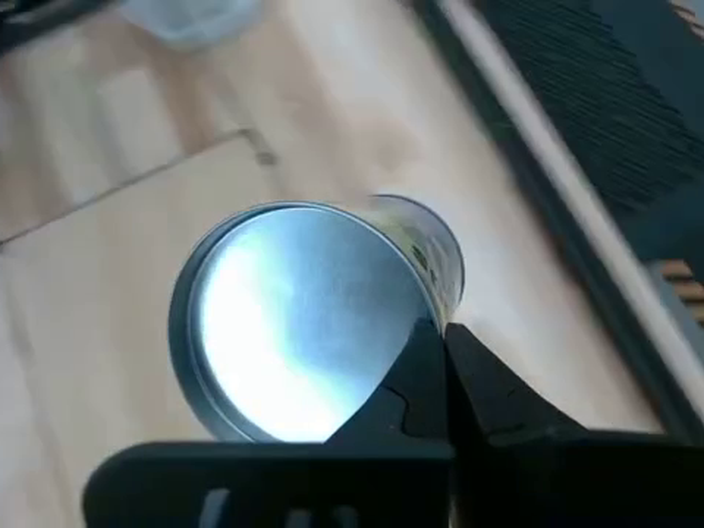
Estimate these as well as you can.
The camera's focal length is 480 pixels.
Camera-wise, the spot at (405, 364) or the spot at (162, 116), which is closer? Reply in plain English.
The spot at (405, 364) is the nearer one.

Camera-wise, the spot at (390, 313) or the spot at (189, 159), which is closer? Reply in plain English.
The spot at (390, 313) is the nearer one.

Camera-wise, the spot at (206, 434) or the spot at (103, 60), which is closer? Reply in plain English.
The spot at (206, 434) is the nearer one.

How far is the spot at (517, 393) from me, looking through this camera? Reply in plain English.
Roughly 7.1cm from the viewpoint.

